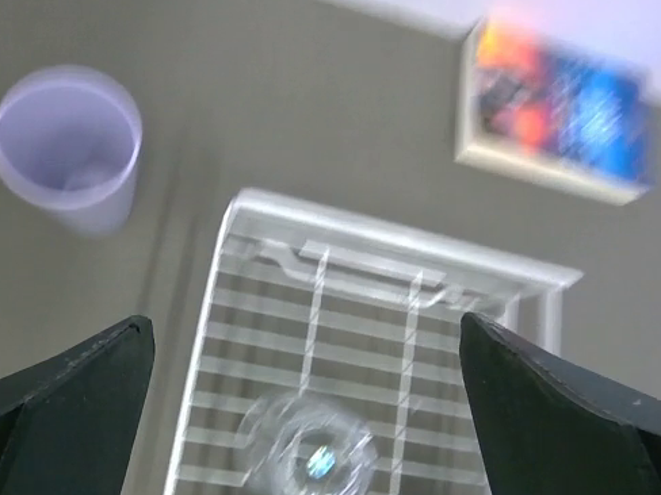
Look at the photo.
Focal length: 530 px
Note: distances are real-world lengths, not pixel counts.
Input: How long would a straight line from pixel [54, 19] to pixel [0, 395] be? A rough figure will do.
Output: The real-world distance between pixel [54, 19] and pixel [0, 395] is approximately 0.49 meters.
Input: How long would a straight line from pixel [145, 200] to pixel [52, 102] be? A rough figure will do.
Output: The real-world distance between pixel [145, 200] and pixel [52, 102] is approximately 0.13 meters.
Input: How long would a straight line from pixel [155, 108] to pixel [226, 72] be? A rough figure will do.
Output: The real-world distance between pixel [155, 108] and pixel [226, 72] is approximately 0.08 meters.
Input: Pixel [155, 108] closer than pixel [0, 395]?
Output: No.
